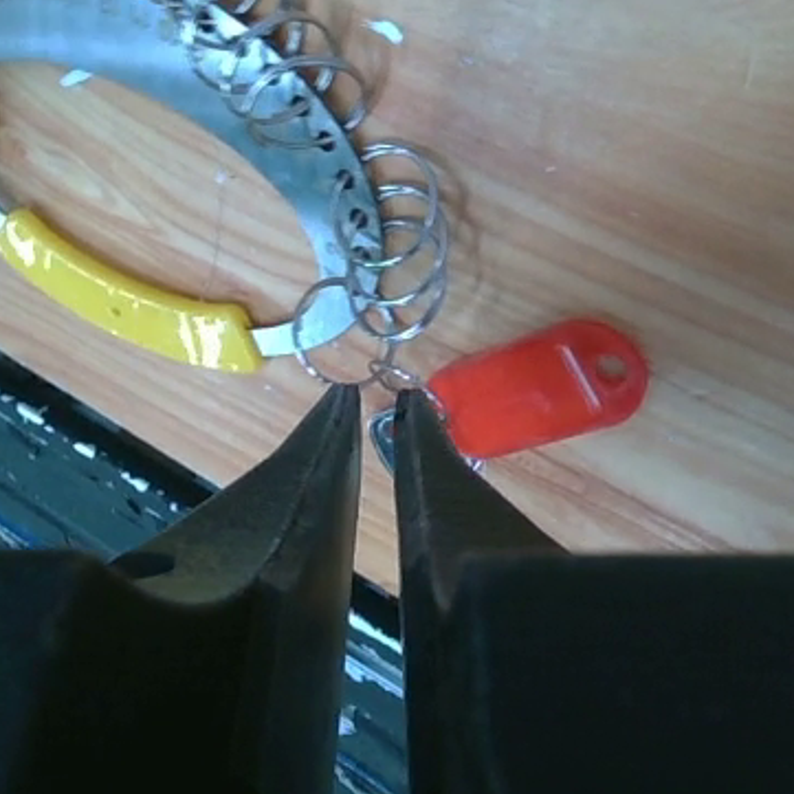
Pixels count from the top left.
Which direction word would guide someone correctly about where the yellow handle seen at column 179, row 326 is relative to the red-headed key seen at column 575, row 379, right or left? left
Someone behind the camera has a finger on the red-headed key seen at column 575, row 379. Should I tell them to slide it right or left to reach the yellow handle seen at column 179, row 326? left
